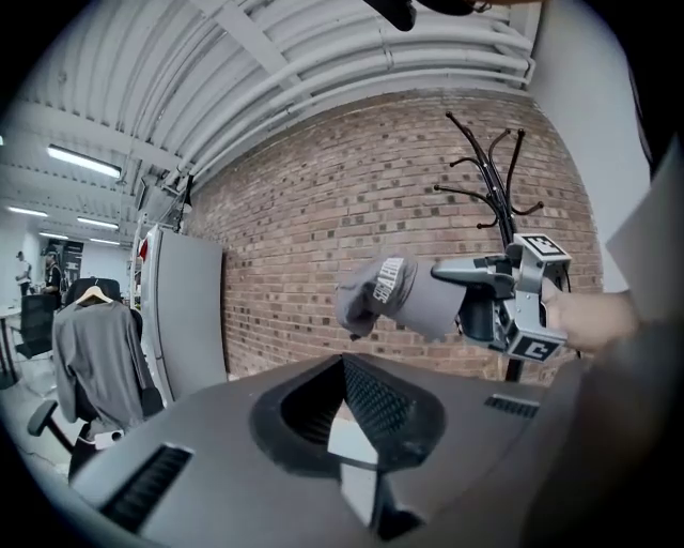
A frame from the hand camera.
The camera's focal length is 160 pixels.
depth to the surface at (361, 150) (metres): 0.863
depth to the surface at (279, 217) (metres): 1.047
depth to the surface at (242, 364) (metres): 1.119
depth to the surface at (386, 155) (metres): 0.804
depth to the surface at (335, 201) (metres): 0.899
